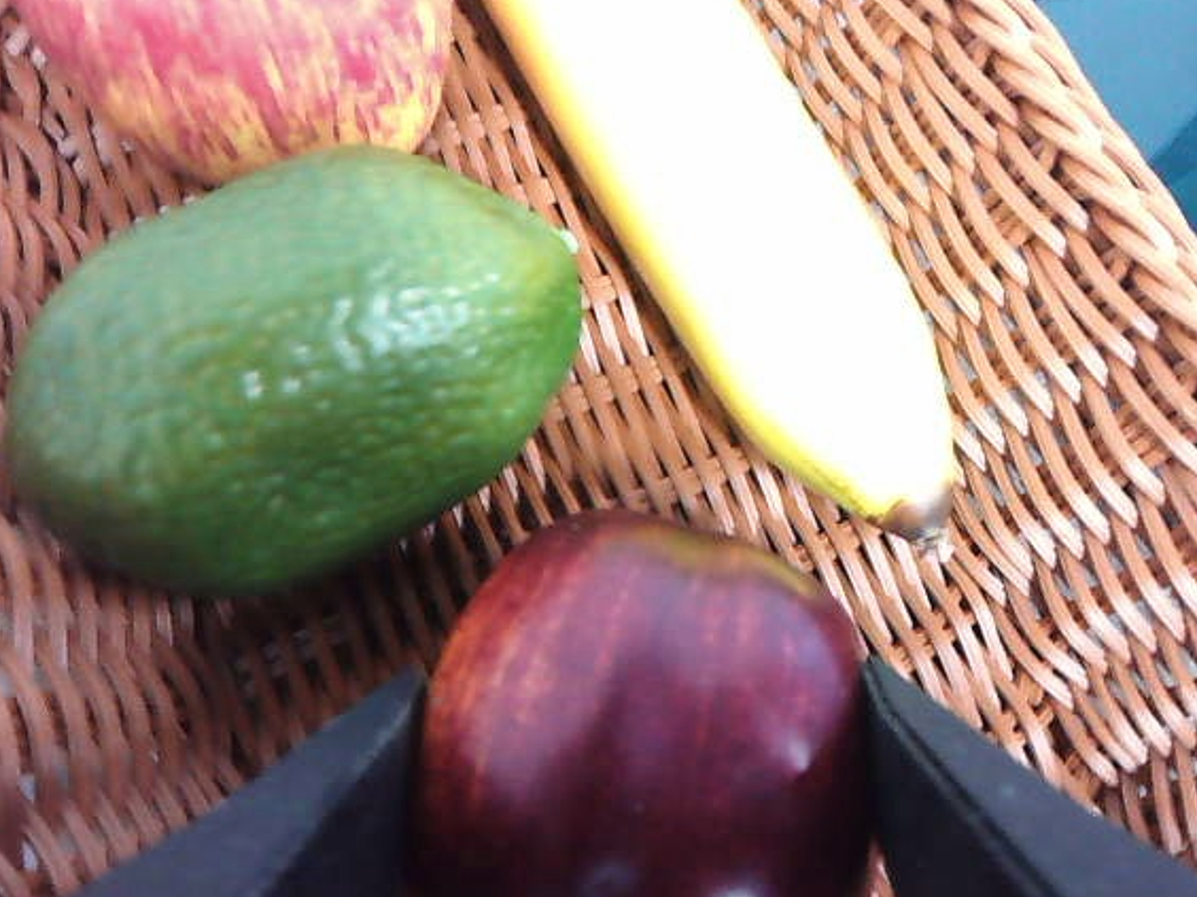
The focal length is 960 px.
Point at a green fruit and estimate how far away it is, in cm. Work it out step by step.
Location: (287, 365)
Edge pixels: (20, 491), (569, 249)
Size in pixels = sqrt((569 - 20)**2 + (491 - 249)**2) = 600 px
Physical size ~ 8.3 cm
Depth = focal length * physical size / size in pixels = 960 * 8.3 / 600 = 13.3 cm
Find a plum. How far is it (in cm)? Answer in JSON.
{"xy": [642, 745], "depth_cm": 9.6}
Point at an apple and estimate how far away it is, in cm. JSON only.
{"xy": [236, 39], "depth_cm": 13.8}
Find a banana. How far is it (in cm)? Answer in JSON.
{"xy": [726, 225], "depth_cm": 15.4}
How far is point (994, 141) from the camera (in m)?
0.160
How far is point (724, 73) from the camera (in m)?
0.162
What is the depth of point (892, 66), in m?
0.171
